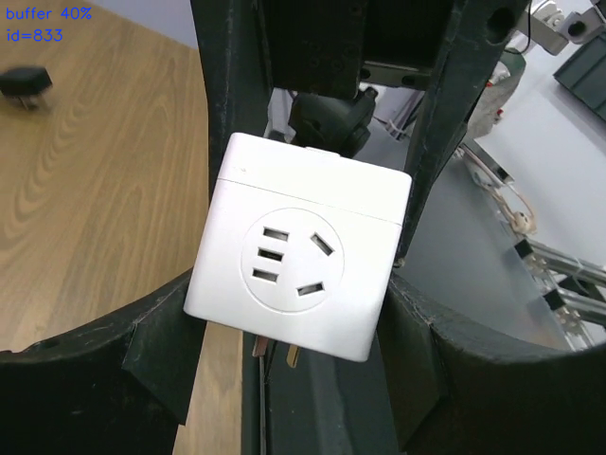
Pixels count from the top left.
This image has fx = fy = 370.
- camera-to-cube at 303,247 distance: 11.0 centimeters
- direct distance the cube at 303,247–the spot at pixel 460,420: 6.0 centimeters
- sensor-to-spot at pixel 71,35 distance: 47.0 centimeters
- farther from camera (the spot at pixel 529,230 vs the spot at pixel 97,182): the spot at pixel 529,230
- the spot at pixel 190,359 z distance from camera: 12.1 centimeters
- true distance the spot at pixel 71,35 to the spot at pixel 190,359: 52.6 centimeters
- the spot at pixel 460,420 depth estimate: 6.7 centimeters
